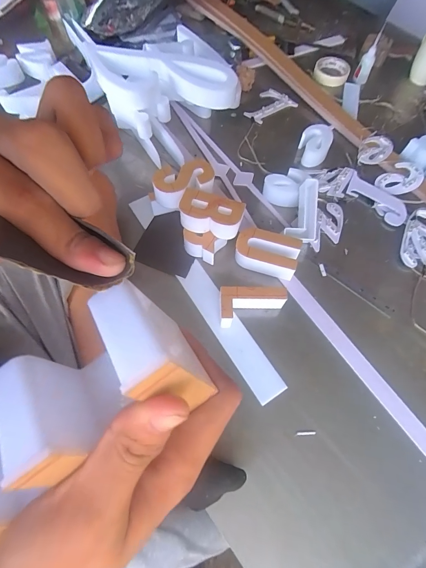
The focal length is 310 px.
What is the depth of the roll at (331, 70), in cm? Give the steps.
Edge pixels: (313, 72), (350, 72)
Real size ≈ 9.8 cm
Size in pixels = 350 − 313 = 37 px
Distance = focal length × real size / size in pixels = 310 × 9.8 / 37 = 82.1 cm
